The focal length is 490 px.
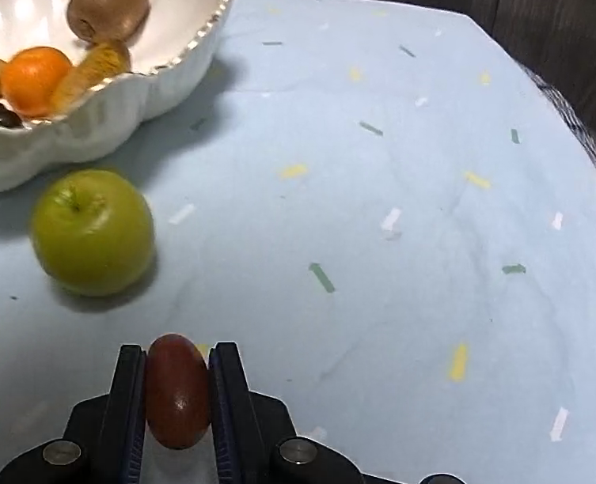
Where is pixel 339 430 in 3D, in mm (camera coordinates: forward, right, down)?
(155, 16, 62)

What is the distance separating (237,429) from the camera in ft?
0.270

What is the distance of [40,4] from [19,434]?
0.337 meters

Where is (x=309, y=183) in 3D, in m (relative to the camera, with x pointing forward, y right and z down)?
(0.237, 0.006, -0.028)

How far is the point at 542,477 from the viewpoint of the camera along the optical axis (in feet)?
0.474

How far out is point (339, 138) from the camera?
263mm

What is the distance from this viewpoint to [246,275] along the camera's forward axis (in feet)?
0.644

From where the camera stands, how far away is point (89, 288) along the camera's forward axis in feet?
0.539

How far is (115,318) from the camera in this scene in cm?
17.6

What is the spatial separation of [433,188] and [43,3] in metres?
0.324

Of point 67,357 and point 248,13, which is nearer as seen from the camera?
point 67,357

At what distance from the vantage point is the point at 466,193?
9.46 inches

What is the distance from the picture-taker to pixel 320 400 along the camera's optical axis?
0.162m

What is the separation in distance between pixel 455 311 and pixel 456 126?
135mm

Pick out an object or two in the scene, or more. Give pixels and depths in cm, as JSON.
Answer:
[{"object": "dark red oval fruit", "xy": [176, 389], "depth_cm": 10.4}]

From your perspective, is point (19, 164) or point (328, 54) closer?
point (19, 164)

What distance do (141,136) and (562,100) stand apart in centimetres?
30.8

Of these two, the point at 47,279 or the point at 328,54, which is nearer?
the point at 47,279
